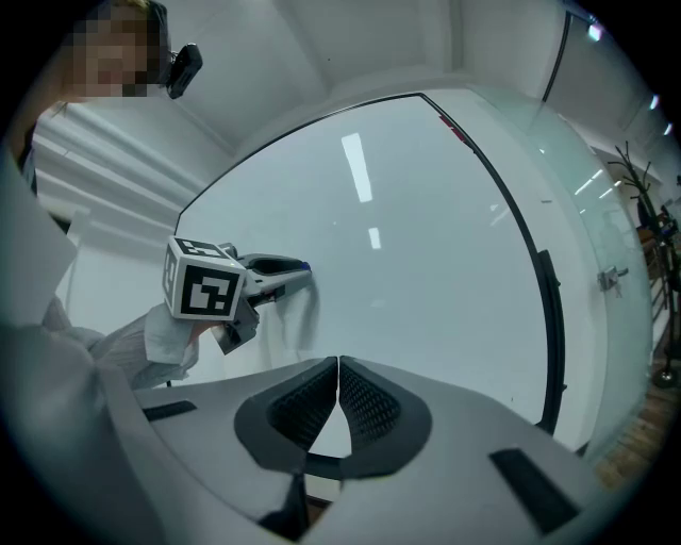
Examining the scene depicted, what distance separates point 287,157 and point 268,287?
16.99 inches

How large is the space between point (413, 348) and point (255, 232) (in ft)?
1.354

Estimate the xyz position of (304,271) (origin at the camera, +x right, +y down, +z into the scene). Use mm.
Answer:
(-52, -5, 245)

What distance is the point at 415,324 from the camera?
22.3 cm

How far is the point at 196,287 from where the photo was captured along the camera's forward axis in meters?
0.121

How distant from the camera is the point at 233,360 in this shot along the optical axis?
31.6 centimetres

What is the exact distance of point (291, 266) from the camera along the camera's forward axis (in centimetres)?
27.0

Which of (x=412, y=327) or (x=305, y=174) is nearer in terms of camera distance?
(x=412, y=327)

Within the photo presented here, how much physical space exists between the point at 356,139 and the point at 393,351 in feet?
1.565

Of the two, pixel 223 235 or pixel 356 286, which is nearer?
pixel 356 286

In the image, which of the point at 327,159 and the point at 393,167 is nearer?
the point at 393,167

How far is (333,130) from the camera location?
378 mm

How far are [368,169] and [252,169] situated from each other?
41.1 centimetres

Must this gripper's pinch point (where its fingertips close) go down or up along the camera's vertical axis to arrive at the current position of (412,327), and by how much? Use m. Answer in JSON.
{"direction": "down", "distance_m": 0.025}

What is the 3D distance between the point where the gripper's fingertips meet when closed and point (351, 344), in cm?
15.2

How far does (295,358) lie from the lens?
270mm

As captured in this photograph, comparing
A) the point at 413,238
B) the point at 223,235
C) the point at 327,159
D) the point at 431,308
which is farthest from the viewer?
the point at 223,235

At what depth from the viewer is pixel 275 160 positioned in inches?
16.71

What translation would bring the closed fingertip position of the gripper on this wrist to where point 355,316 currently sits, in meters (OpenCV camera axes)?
(0.034, 0.013, 0.146)

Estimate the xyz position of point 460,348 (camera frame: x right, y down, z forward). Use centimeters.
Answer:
(17.9, 10.8, 19.3)

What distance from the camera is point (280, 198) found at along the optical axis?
1.208 feet

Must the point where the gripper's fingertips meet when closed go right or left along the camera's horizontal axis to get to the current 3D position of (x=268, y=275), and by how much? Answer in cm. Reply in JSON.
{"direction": "left", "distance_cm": 8.8}

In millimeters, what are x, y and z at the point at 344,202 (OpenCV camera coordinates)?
(11, -145, 306)

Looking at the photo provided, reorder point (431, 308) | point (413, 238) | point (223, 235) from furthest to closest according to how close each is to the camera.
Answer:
point (223, 235)
point (413, 238)
point (431, 308)

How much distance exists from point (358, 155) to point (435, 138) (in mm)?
191

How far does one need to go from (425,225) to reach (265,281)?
262 millimetres

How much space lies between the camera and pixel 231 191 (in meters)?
0.470
